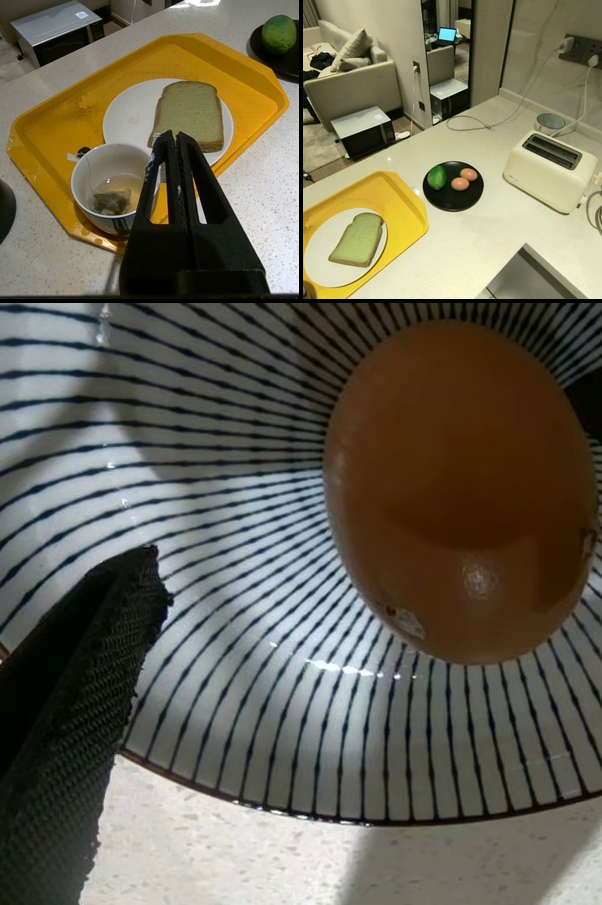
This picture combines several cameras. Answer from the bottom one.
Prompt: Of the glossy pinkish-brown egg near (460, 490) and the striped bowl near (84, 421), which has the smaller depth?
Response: the glossy pinkish-brown egg

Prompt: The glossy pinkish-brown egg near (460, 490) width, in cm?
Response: Just about 4.1 cm.

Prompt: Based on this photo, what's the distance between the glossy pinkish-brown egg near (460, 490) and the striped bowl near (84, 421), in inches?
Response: 2.6 in or so.

